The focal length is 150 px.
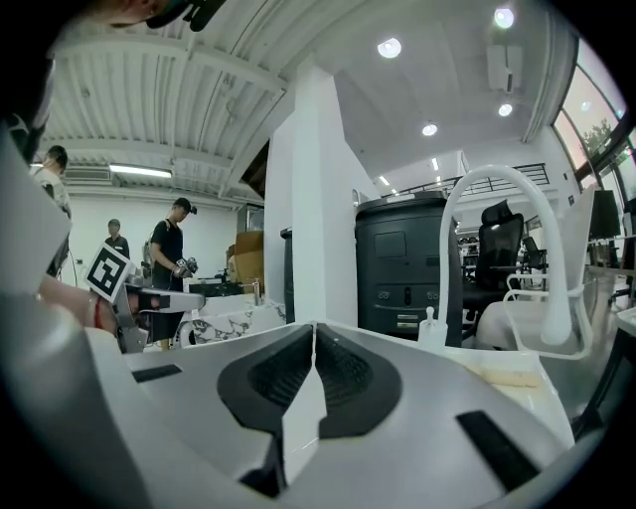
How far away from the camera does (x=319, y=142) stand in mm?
629

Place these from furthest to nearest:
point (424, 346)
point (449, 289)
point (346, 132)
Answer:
point (346, 132) > point (449, 289) > point (424, 346)

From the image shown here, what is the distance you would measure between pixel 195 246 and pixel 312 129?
11.650ft

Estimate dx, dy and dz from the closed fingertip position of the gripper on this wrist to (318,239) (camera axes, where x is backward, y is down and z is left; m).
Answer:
(-0.496, -0.108, -0.007)

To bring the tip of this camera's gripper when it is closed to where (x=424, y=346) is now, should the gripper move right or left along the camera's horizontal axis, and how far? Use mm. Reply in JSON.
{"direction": "right", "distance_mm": 226}

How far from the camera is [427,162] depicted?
169.59 inches

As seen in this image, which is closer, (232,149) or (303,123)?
(303,123)

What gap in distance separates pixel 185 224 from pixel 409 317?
414.1 cm

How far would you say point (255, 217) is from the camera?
89.11 inches

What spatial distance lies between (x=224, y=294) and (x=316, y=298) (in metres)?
1.123

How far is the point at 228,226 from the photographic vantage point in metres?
3.437

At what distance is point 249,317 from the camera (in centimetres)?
64.0

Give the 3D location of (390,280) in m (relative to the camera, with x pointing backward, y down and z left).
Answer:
(-0.695, 0.140, -0.354)

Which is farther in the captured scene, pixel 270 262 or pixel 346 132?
pixel 346 132

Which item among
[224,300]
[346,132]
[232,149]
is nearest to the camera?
[224,300]

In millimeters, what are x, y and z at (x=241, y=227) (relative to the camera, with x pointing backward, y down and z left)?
(-2225, -405, 1217)

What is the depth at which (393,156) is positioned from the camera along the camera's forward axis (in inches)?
184.13

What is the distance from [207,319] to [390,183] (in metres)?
6.571

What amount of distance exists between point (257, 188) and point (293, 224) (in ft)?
9.054

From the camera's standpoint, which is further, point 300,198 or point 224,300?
point 224,300

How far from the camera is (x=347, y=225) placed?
2.361ft

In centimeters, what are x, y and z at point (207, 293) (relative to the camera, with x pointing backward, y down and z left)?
(-115.6, 37.3, 100.7)

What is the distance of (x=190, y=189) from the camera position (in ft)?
9.276

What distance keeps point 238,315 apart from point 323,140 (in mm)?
934

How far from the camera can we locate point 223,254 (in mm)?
3298

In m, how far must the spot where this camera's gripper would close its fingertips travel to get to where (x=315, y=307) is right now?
0.528

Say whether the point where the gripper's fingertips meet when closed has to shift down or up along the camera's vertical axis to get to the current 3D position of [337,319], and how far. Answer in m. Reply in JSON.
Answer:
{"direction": "down", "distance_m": 0.238}
